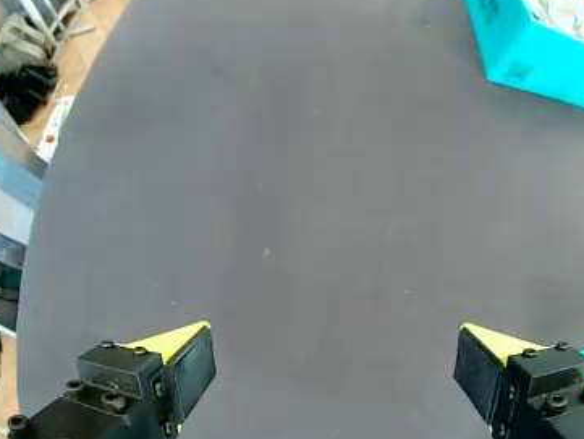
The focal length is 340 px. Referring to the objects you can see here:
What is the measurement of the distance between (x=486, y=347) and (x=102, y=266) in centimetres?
40.1

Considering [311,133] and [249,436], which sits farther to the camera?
[311,133]

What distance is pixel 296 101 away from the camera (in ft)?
1.380

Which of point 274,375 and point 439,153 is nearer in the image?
point 274,375

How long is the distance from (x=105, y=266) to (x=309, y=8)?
1.579ft

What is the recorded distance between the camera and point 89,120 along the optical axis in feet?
1.400

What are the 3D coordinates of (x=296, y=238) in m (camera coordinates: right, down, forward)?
(0.005, 0.021, 0.368)

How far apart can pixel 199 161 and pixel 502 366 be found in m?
0.383

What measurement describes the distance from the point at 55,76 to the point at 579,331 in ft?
7.194

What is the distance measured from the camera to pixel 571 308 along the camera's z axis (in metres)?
0.325

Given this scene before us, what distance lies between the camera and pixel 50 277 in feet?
1.183

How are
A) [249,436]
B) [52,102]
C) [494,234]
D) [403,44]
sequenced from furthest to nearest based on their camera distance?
[52,102] → [403,44] → [494,234] → [249,436]

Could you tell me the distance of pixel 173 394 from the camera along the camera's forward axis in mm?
85

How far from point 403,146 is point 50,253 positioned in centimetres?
48.2

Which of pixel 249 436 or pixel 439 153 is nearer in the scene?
pixel 249 436

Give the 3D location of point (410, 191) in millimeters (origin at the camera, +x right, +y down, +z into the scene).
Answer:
(137, -32, 380)

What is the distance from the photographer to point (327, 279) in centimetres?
35.5

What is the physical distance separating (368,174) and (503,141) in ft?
0.692

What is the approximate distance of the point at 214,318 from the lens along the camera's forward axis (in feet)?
1.135

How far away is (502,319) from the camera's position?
1.084ft

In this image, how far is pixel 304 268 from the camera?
1.177ft

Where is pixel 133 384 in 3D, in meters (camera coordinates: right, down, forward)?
(-0.039, 0.040, 0.069)

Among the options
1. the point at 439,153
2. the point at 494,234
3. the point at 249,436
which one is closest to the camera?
the point at 249,436
